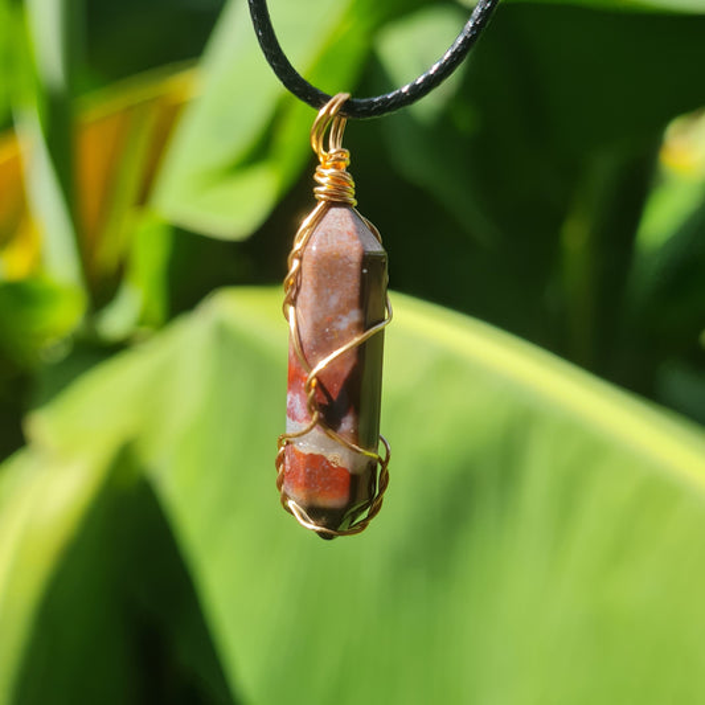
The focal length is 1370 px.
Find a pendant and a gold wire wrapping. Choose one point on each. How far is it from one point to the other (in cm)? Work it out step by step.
Pendant: at (332, 352), depth: about 13.8 cm
Gold wire wrapping: at (327, 196), depth: about 13.8 cm
Offset in the image plane: about 1.6 cm
Depth offset = 13.8 - 13.8 = 0.0 cm
Total distance = sqrt(offset in the image plane^2 + depth offset^2) = sqrt(1.6^2 + 0.0^2) = 1.6 cm
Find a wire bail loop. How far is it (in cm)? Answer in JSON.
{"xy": [333, 155], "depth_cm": 13.8}
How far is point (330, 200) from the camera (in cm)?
13.8
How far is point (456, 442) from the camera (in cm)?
17.2
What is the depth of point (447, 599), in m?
0.170
